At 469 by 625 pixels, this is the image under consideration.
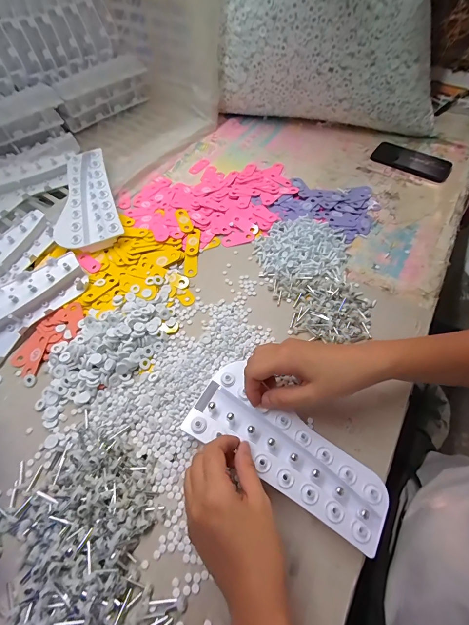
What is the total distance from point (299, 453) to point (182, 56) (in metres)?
0.834

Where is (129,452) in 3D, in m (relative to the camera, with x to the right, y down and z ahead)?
(-0.129, 0.172, 0.364)

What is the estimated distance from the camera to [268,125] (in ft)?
2.527

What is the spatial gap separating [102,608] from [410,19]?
1008mm

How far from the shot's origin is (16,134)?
0.626 metres

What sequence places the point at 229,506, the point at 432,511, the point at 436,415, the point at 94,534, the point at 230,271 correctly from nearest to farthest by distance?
the point at 229,506
the point at 94,534
the point at 432,511
the point at 230,271
the point at 436,415

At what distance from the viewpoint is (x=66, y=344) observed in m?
0.430

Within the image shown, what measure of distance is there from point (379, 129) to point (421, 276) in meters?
0.445

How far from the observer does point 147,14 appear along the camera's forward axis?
0.650 meters

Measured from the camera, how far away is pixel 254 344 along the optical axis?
1.443ft

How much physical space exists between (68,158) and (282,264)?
48.1 cm

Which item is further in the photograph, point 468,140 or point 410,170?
point 468,140

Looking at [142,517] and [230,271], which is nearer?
[142,517]

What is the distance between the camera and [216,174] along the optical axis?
0.668 meters

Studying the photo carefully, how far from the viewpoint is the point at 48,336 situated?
442mm

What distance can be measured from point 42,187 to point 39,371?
0.384 metres

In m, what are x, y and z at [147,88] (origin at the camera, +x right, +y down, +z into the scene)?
(-0.227, -0.587, 0.776)

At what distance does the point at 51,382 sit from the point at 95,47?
77.8 centimetres

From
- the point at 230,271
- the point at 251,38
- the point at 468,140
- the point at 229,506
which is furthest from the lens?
the point at 468,140

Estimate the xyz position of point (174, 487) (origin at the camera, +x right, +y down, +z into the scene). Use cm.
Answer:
(-7.0, 20.3, 34.4)

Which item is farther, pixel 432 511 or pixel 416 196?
pixel 416 196

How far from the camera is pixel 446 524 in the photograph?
310 mm

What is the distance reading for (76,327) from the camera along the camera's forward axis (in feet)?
1.444
